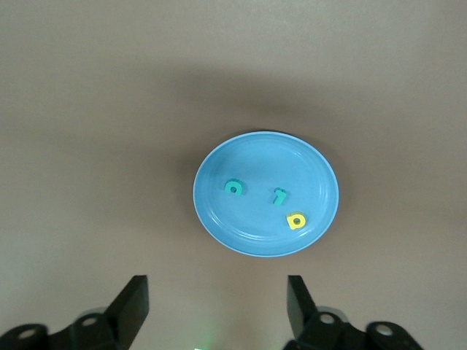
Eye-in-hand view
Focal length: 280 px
### In the image from the wrist camera, what shift lines the gripper up on the blue plate at x=266, y=189?
2.1 inches right; 1.0 inches up.

### 6.2 inches forward along the gripper axis — would that still leave it short of the blue plate at x=266, y=189?
Yes.

